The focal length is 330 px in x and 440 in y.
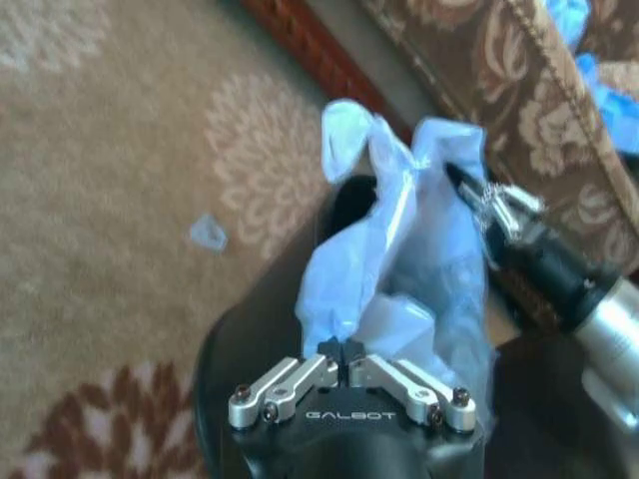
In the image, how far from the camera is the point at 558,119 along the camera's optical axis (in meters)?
0.699

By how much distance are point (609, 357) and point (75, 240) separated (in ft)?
1.916

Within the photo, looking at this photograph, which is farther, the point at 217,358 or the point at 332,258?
the point at 217,358

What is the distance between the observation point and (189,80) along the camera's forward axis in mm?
592

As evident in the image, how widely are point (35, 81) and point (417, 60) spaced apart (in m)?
0.608

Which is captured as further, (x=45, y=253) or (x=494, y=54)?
(x=494, y=54)

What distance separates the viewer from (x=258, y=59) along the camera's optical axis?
76.4 cm

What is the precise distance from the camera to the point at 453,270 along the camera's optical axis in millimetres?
364

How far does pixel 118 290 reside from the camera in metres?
0.385

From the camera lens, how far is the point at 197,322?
437 millimetres

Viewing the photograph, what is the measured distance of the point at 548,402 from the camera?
60.5 centimetres

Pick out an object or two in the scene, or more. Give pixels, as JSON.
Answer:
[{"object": "garbage bag", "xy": [399, 290]}]

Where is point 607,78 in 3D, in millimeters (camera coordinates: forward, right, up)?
(1083, 948, 413)

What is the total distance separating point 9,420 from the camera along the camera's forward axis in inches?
11.12

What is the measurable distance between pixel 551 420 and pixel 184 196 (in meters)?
0.704

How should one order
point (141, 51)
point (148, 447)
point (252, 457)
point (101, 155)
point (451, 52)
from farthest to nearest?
point (451, 52) → point (141, 51) → point (101, 155) → point (148, 447) → point (252, 457)

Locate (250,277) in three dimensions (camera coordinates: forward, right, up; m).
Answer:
(0.524, -0.119, -0.042)

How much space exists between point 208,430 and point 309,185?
17.32 inches
